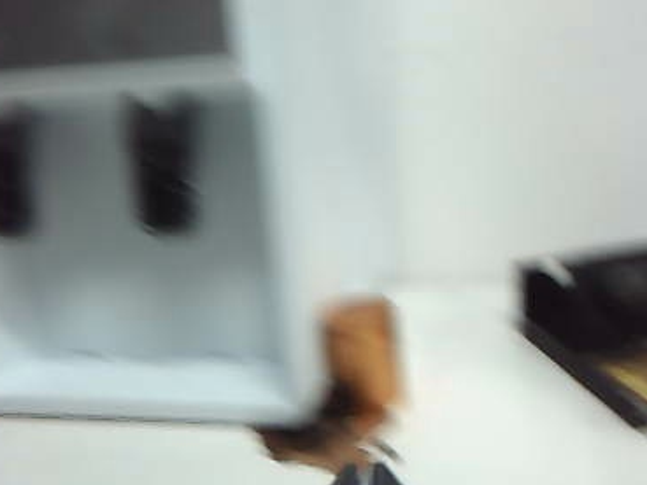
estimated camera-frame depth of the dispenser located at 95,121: 50 centimeters
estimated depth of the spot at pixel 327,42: 51 centimeters
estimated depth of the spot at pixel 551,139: 67 centimeters
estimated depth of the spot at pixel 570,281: 53 centimeters
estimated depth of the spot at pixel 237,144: 48 centimeters
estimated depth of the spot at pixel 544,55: 65 centimeters
